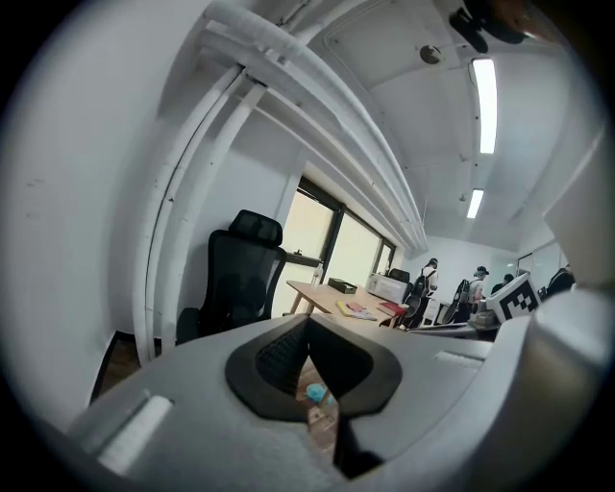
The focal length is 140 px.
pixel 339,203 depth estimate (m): 2.0
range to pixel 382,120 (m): 1.6
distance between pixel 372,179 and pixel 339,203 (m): 0.6
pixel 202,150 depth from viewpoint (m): 0.6
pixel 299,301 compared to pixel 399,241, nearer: pixel 299,301
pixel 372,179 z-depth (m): 1.5
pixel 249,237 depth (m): 0.9
